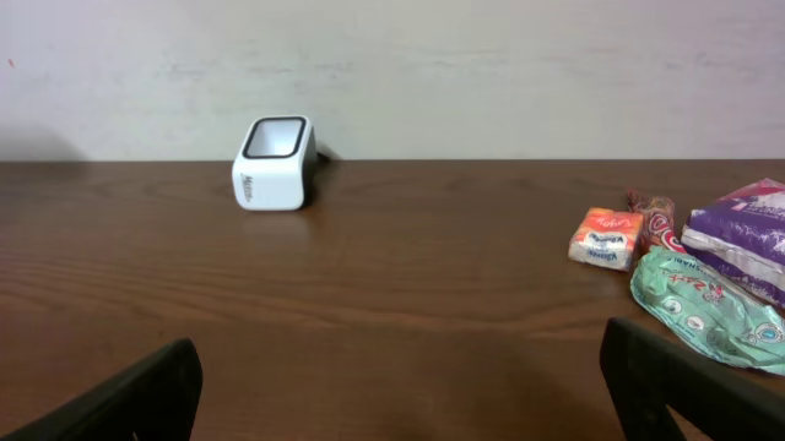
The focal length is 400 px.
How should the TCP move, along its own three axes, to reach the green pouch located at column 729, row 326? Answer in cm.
In the end effector's own frame, reaching the green pouch located at column 729, row 326 takes a move of 23.4 centimeters to the right, 11.0 centimeters down and 14.7 centimeters forward.

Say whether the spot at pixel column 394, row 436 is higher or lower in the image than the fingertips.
The spot at pixel column 394, row 436 is lower in the image.

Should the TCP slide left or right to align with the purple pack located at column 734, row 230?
The lateral correction needed for the purple pack located at column 734, row 230 is to the right.

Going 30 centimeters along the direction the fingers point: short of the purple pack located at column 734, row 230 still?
no

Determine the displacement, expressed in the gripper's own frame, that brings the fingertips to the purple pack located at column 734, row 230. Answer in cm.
In the end effector's frame, the offset from the fingertips to the purple pack located at column 734, row 230 is 29.0 centimeters to the right, 7.6 centimeters down and 23.0 centimeters forward.

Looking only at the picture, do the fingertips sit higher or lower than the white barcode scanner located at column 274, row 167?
The fingertips are lower in the picture.

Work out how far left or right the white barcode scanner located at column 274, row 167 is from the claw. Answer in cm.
The sideways correction needed to align the end effector with the white barcode scanner located at column 274, row 167 is 14.0 centimeters to the left.

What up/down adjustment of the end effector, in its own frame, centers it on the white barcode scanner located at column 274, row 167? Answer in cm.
The up/down move of the end effector in its own frame that lines it up with the white barcode scanner located at column 274, row 167 is 7.0 centimeters down.

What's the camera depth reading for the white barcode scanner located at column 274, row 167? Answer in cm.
The white barcode scanner located at column 274, row 167 appears at a camera distance of 47.7 centimeters.

